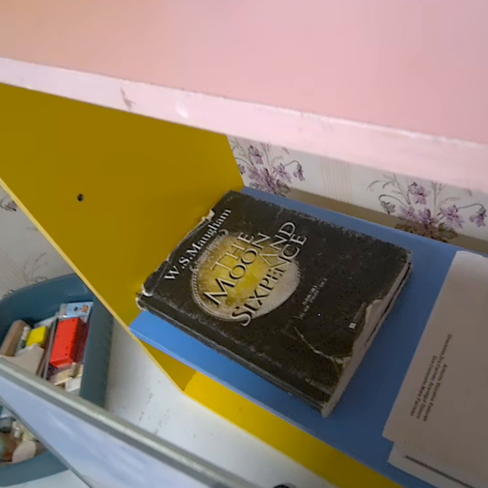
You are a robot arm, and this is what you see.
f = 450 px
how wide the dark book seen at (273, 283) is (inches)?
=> 5.7 in
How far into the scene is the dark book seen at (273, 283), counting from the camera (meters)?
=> 0.404 m
